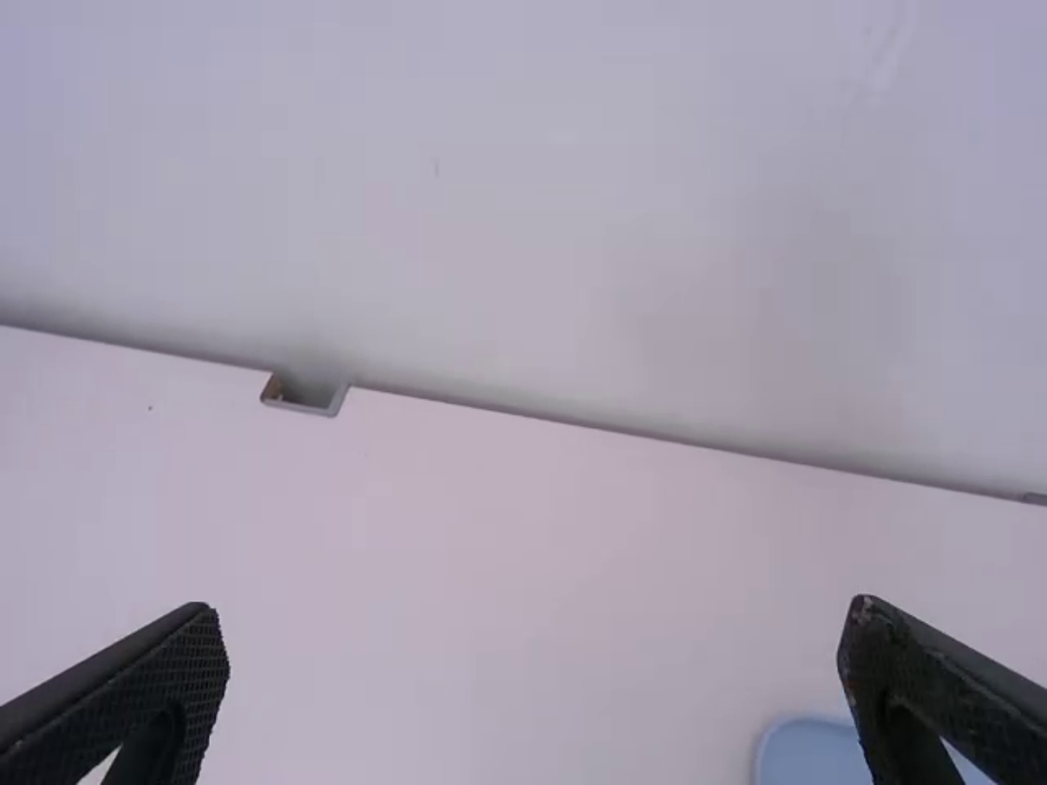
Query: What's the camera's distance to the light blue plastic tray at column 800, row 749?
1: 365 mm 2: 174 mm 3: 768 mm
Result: 1
